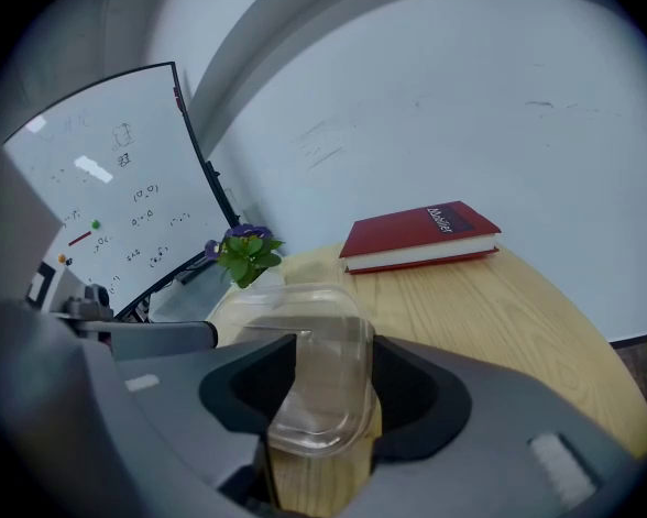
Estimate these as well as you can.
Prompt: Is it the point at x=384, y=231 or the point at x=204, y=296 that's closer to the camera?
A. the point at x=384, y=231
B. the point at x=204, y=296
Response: A

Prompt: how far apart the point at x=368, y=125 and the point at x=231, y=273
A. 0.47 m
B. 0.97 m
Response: A

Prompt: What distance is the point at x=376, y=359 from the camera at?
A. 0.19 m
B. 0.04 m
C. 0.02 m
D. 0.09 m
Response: D

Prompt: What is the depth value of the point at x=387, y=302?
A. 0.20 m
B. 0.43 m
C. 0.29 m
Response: A

